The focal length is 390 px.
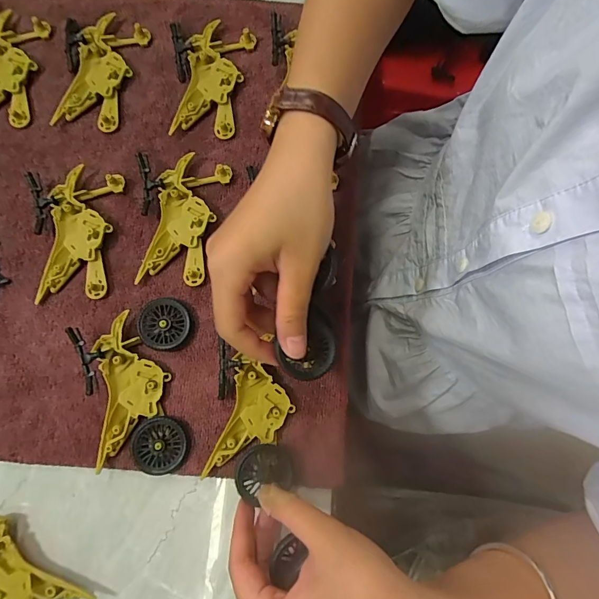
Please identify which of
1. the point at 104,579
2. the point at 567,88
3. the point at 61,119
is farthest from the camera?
the point at 61,119

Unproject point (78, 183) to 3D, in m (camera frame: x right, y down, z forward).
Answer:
(-0.172, -0.091, 0.300)

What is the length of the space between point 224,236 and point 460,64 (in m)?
0.638

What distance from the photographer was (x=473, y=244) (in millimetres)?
264

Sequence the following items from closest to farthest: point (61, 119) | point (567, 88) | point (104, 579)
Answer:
point (567, 88) → point (104, 579) → point (61, 119)

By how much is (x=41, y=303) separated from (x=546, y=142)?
13.32 inches

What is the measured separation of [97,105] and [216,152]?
0.106 m

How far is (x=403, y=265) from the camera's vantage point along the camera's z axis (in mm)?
376

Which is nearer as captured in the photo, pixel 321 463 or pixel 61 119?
pixel 321 463

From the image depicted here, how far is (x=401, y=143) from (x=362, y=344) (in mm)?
234

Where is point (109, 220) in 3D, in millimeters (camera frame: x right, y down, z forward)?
(-148, -62, 302)

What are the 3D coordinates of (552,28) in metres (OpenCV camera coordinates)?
(0.128, -0.136, 0.193)

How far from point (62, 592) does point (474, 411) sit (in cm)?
36.1

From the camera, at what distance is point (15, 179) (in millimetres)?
304

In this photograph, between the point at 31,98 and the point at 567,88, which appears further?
the point at 31,98

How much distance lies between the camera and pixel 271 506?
0.234 m

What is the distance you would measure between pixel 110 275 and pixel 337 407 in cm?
19.7

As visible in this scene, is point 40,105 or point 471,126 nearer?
point 471,126

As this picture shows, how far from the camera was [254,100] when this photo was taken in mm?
320

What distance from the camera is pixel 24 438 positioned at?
0.880 ft

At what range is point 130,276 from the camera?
0.292 m

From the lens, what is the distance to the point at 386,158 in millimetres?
434

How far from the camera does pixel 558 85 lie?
0.602 ft
